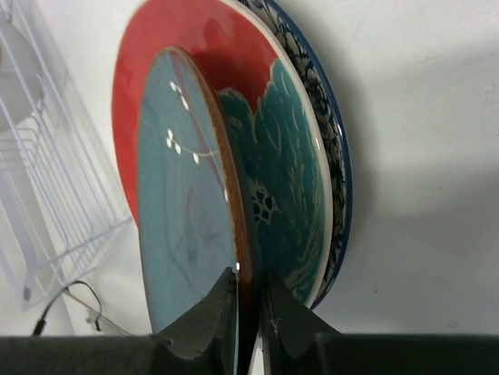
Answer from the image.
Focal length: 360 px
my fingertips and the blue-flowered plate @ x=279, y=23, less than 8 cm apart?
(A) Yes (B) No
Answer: B
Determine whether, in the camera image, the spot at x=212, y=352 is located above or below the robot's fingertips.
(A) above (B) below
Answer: B
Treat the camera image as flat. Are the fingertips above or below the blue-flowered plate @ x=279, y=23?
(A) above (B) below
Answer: B
